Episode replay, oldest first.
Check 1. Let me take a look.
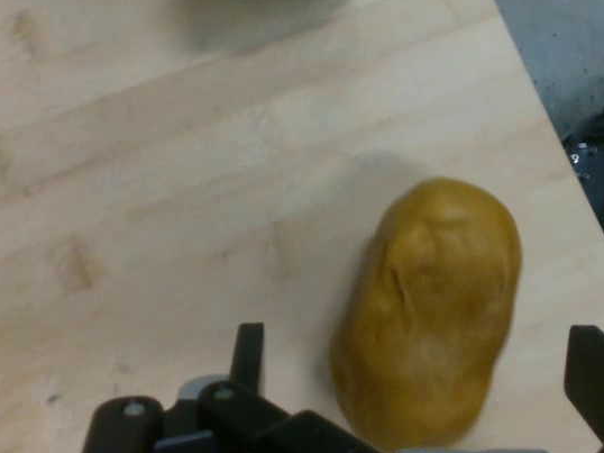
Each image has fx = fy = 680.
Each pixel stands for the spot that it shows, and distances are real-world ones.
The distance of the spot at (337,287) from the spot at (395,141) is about 65 mm.
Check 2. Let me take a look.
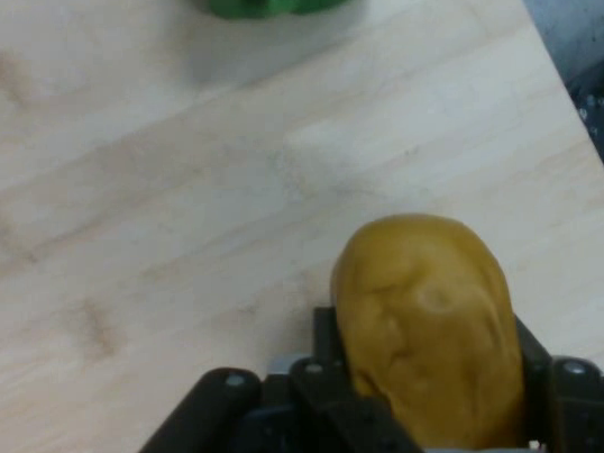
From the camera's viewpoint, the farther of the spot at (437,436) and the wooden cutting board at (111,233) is the wooden cutting board at (111,233).
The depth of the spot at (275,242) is 259 mm.
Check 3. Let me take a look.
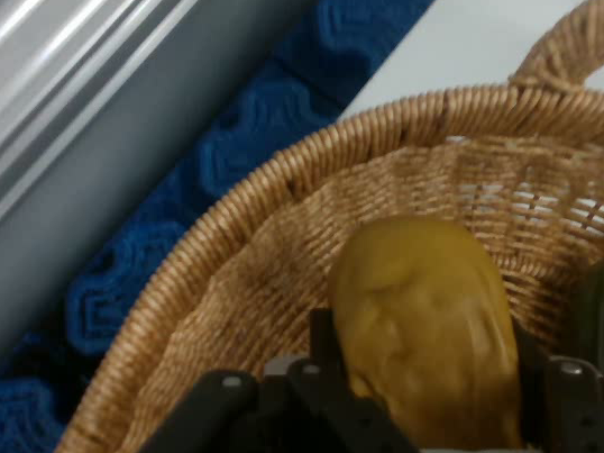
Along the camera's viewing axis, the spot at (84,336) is 549 mm out.
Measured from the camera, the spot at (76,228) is 523 mm away.
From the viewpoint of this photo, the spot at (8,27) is 320 mm away.
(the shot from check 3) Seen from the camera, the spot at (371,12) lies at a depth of 601 mm.
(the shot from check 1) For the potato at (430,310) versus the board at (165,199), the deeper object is the board.
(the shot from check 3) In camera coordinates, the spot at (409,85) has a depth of 338 mm.
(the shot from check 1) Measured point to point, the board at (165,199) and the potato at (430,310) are 120 mm apart.
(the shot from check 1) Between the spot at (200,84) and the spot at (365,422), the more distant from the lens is the spot at (200,84).
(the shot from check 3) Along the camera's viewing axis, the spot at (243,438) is 128 mm out.
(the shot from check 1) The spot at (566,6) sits 945 mm from the camera.
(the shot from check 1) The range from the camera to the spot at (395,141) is 280 mm.
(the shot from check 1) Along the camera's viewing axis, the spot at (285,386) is 263 mm out.
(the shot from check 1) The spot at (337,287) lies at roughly 270 mm from the camera.
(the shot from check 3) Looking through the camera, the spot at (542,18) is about 347 mm away.
